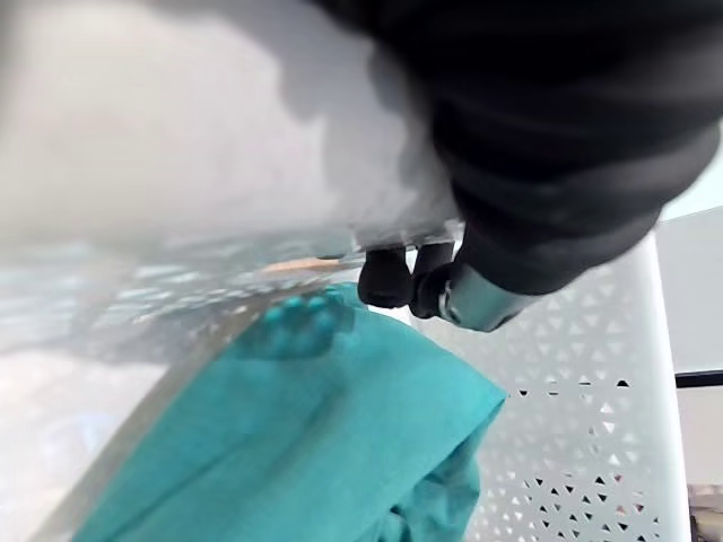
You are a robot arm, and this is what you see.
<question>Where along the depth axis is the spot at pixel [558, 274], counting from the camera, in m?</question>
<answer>0.063 m.</answer>
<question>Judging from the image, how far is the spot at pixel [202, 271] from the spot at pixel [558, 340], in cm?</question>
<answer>17.3 cm.</answer>
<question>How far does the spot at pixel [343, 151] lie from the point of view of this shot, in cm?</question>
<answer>5.4 cm.</answer>
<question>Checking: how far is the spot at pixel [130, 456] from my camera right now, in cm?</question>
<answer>12.1 cm.</answer>
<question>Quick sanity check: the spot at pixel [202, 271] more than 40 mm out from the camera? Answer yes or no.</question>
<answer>Yes.</answer>
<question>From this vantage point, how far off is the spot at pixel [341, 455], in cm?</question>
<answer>14.1 cm.</answer>
